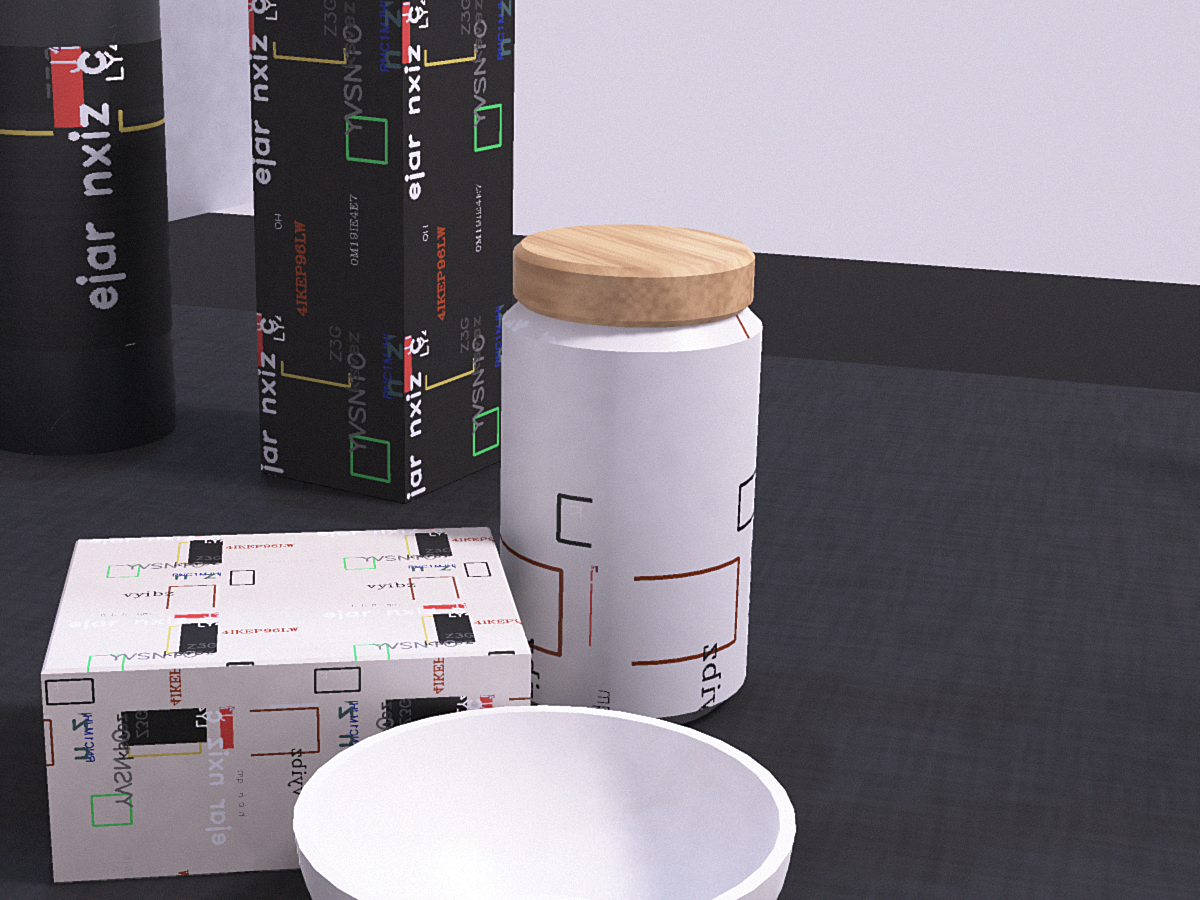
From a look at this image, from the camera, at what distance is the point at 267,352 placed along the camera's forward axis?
2.324ft

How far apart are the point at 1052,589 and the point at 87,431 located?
356 millimetres

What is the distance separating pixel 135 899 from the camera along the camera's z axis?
43.1cm

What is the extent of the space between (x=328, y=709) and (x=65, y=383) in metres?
0.338

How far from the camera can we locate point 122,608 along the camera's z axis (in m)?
0.456

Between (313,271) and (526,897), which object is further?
(313,271)

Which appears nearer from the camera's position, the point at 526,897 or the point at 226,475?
the point at 526,897

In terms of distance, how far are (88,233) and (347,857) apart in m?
0.375

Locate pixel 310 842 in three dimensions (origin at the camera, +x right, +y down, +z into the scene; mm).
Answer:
(-55, 75, 379)

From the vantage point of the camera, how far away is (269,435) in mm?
717

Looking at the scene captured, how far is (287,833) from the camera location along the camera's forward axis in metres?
0.441

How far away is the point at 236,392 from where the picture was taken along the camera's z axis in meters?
0.830

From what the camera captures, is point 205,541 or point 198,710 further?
point 205,541

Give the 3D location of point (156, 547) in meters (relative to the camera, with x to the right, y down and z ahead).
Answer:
(-0.111, 0.024, 0.496)

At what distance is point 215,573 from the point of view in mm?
480

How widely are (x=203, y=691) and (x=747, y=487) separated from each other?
0.515 feet

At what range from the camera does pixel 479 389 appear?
2.371ft
